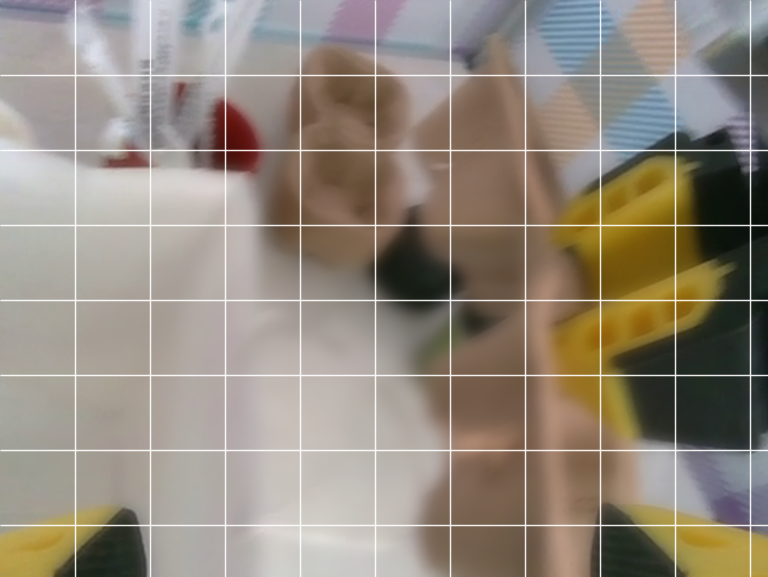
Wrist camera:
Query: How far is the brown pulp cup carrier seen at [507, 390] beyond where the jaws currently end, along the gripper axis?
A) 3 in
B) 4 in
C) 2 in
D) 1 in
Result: A)
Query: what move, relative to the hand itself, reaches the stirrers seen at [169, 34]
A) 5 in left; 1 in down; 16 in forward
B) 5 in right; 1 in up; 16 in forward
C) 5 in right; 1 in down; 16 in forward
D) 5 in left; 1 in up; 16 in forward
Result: D)
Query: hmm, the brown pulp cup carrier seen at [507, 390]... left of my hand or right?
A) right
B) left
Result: A)
